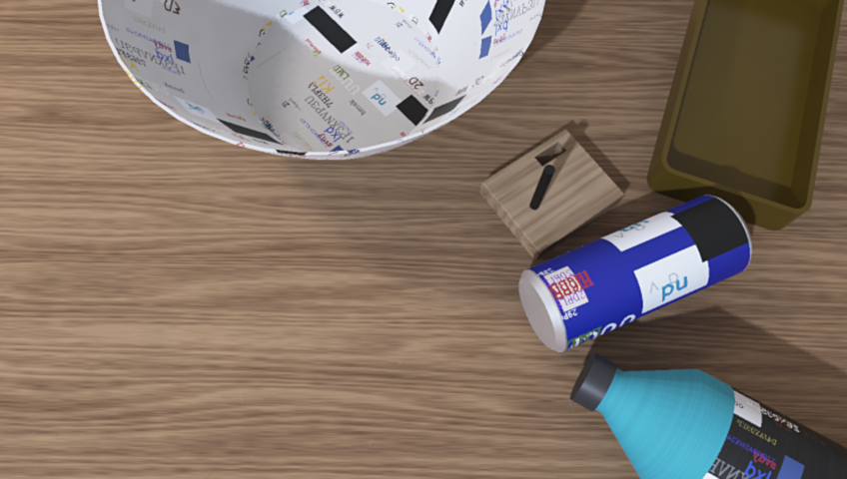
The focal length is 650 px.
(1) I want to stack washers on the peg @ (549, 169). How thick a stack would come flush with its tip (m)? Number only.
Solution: 0.05
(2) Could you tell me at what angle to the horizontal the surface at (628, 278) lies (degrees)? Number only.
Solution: 16
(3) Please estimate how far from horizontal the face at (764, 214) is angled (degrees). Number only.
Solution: 90
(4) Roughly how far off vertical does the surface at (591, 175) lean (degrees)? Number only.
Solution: 90
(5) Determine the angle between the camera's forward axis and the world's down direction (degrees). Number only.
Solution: 22
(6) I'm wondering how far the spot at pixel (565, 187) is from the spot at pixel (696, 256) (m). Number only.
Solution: 0.10
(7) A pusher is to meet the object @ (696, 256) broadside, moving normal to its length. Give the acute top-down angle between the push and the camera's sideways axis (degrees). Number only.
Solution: 64
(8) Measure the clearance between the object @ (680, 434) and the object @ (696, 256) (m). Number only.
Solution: 0.01
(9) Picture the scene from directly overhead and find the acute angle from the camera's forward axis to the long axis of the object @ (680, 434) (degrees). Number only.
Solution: 63
